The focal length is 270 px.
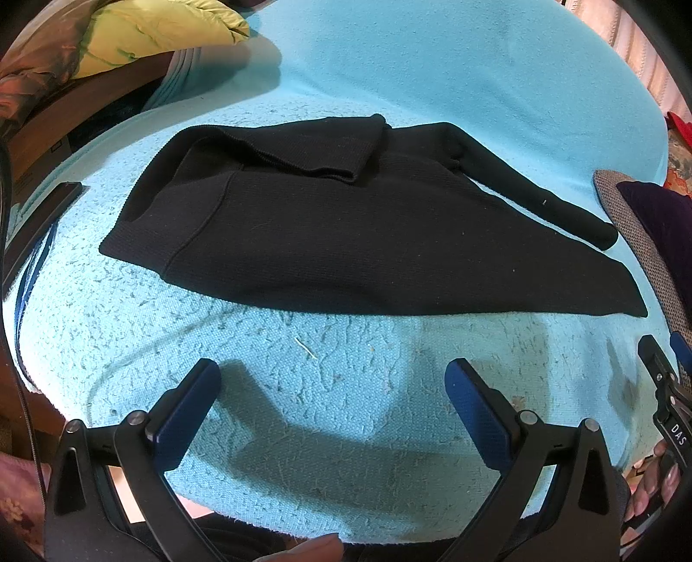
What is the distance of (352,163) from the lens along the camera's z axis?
17.2 cm

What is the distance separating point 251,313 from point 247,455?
71mm

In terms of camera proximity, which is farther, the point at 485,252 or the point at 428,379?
the point at 485,252

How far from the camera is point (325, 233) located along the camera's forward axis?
0.15 m

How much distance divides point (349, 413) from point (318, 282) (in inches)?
2.59

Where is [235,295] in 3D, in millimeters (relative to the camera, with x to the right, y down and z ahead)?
(-50, 6, 129)

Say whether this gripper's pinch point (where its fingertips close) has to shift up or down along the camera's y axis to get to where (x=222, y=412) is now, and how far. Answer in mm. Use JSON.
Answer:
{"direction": "down", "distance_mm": 24}

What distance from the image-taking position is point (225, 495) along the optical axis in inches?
3.22

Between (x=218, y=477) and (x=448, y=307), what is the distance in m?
0.15

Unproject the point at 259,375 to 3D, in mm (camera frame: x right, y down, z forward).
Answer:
(-34, 43, 116)

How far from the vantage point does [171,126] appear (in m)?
0.29

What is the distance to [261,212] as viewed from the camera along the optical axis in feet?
0.51

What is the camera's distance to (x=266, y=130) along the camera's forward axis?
0.580 feet

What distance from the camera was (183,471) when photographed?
8.4 centimetres

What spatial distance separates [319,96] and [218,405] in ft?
1.72

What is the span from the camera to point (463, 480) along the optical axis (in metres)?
0.09

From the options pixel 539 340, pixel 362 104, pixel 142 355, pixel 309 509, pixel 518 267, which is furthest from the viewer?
pixel 362 104

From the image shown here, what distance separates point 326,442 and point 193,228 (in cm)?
13.4

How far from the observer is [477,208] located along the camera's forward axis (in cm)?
19.6

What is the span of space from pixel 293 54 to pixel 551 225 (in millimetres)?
548

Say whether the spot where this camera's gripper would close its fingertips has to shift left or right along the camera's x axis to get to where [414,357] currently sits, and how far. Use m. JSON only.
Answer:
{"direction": "right", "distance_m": 0.042}

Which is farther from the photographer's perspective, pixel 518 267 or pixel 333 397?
pixel 518 267

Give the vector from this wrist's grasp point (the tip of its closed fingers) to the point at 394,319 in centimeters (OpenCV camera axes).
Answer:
(3.3, -1.5, 1.0)

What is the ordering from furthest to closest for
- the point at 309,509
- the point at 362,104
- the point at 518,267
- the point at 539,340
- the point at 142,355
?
the point at 362,104 → the point at 518,267 → the point at 539,340 → the point at 142,355 → the point at 309,509

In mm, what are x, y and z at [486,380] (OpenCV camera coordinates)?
(86, 55, 125)

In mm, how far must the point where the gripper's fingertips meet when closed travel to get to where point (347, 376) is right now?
15

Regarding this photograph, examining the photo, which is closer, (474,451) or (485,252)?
(474,451)
